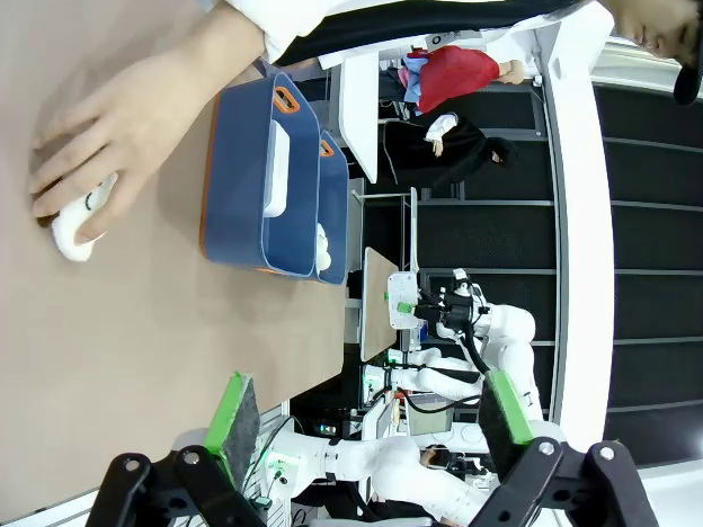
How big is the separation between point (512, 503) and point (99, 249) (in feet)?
1.254

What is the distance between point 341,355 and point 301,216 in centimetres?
60.2

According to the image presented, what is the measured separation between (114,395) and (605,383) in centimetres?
428.6

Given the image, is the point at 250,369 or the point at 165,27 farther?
the point at 250,369

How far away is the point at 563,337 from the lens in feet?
11.596

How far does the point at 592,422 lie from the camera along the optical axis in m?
3.431

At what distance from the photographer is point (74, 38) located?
0.274 meters

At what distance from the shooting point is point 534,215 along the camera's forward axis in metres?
3.752

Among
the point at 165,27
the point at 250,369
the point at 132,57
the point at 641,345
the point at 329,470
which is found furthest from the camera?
the point at 641,345

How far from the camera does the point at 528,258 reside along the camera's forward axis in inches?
147.24

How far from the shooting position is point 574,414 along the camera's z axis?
348.5cm

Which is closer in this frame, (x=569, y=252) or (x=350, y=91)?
(x=350, y=91)

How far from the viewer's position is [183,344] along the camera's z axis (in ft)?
1.514

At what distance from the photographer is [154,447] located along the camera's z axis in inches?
15.35

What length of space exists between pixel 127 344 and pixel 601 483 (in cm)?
41.1

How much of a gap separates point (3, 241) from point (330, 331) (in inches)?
34.96

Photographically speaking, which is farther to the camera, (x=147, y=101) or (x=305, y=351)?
(x=305, y=351)

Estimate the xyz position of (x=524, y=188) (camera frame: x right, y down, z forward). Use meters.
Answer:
(1.725, -0.753, 3.793)

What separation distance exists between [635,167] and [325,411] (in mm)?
3862

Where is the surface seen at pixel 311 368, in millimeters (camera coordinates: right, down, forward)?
(-92, 243, 920)

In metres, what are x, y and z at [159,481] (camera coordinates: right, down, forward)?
(-0.051, 0.058, 0.090)

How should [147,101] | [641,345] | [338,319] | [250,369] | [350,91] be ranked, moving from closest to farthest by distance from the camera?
[147,101], [250,369], [338,319], [350,91], [641,345]

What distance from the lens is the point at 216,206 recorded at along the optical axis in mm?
503
